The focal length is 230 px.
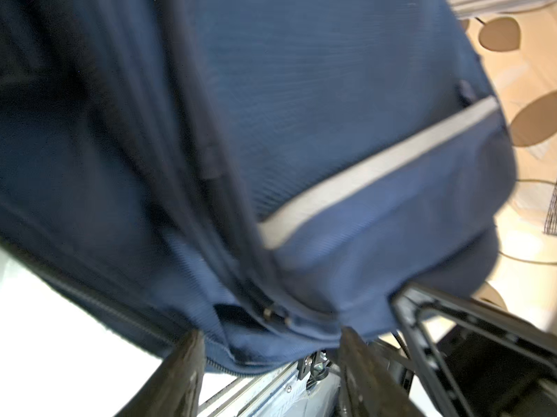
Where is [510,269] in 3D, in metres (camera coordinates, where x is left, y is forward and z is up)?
(-0.532, 0.545, -0.131)

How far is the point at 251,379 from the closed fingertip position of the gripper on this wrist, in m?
0.227

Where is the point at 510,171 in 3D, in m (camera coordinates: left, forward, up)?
(-0.153, 0.156, 0.023)

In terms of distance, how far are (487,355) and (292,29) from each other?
0.555 feet

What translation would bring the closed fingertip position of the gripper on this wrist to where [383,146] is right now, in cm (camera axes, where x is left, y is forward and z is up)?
(-4.7, 0.6, 7.5)

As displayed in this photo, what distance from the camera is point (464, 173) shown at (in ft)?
0.430

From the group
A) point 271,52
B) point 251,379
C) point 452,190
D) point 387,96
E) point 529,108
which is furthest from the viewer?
point 529,108

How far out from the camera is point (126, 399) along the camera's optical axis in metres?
0.154

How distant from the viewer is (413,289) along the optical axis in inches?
4.76

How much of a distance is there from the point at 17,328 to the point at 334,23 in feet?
0.589

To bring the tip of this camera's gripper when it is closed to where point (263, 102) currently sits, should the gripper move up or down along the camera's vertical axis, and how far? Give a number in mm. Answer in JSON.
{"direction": "up", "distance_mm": 79}

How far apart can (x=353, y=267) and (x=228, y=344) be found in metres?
0.065

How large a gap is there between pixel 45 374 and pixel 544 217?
0.808m

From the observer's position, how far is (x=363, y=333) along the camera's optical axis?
115 millimetres

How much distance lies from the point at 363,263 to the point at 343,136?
0.166 ft

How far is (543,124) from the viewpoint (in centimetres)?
52.6

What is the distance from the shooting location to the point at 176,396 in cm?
6.8

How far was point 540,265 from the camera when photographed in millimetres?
519

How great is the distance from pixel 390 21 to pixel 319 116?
0.068 m

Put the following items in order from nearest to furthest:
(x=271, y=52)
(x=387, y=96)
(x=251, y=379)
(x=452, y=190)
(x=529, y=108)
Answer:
(x=271, y=52)
(x=387, y=96)
(x=452, y=190)
(x=251, y=379)
(x=529, y=108)

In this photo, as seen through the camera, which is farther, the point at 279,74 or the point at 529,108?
the point at 529,108

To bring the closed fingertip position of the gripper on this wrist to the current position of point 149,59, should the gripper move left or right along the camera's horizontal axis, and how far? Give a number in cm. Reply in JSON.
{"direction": "left", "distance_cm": 2.8}

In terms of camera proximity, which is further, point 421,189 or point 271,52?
point 421,189

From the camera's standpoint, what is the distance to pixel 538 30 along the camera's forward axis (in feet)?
1.761

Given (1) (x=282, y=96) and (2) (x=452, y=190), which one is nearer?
(1) (x=282, y=96)

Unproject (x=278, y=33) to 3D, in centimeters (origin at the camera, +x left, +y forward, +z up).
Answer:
(0.0, 6.9, 4.9)

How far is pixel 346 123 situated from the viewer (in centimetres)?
8.7
